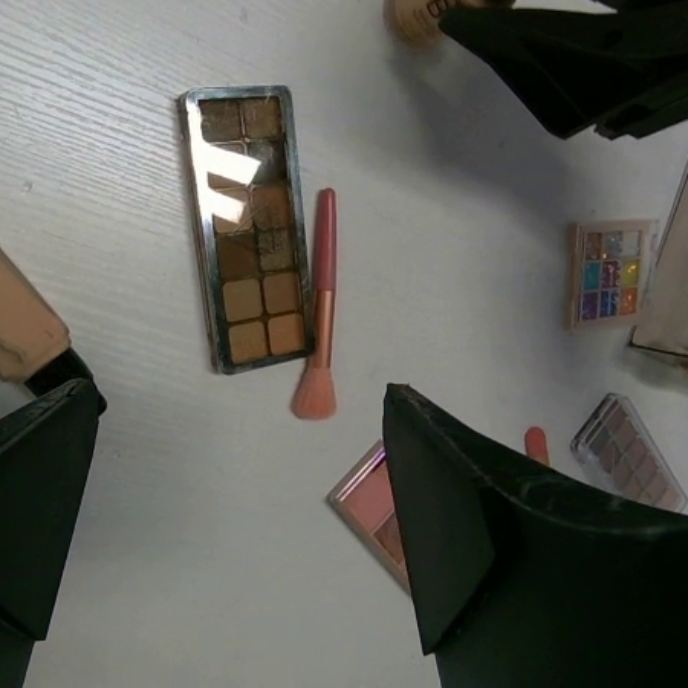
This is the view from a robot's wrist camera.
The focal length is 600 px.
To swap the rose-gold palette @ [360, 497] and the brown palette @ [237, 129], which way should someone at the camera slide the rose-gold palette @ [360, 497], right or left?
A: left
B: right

A

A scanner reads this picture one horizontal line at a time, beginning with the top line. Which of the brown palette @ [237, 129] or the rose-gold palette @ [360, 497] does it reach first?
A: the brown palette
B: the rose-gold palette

A

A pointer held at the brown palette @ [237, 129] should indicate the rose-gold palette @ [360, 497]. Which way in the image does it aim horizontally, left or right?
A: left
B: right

B

